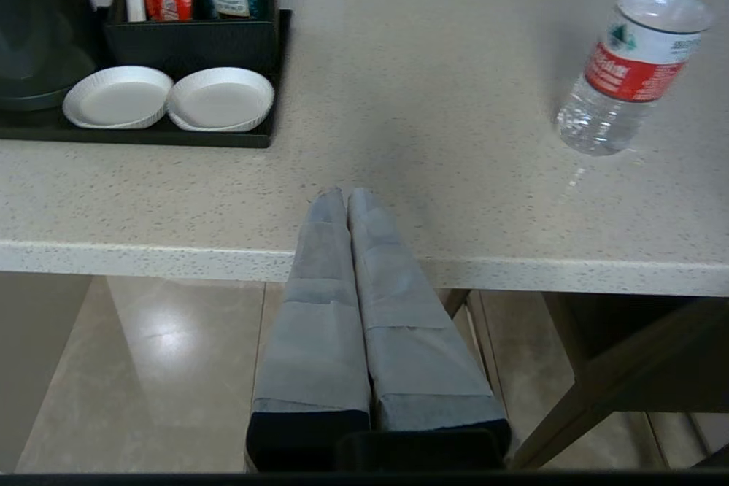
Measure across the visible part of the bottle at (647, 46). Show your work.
True size ~ 6.3 cm
Edges: (609, 21), (681, 68)
Size in the image = sqrt((681 - 609)**2 + (68 - 21)**2) = 86 px
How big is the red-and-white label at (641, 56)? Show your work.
True size ~ 5.4 cm
Edges: (629, 100), (649, 28)
Size in the image = sqrt((649 - 629)**2 + (100 - 28)**2) = 75 px
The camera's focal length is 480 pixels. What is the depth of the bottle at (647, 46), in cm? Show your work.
Depth = focal length * true size / size in the image = 480 * 6.3 / 86 = 35.2 cm
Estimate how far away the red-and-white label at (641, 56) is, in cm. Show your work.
Depth = focal length * true size / size in the image = 480 * 5.4 / 75 = 34.6 cm
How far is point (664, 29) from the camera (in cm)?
33.0
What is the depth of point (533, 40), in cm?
55.3
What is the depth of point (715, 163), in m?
0.41
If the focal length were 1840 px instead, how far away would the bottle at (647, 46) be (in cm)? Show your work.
Depth = focal length * true size / size in the image = 1840 * 6.3 / 86 = 134.8 cm
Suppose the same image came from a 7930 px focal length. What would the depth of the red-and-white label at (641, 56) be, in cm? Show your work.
Depth = focal length * true size / size in the image = 7930 * 5.4 / 75 = 571.0 cm
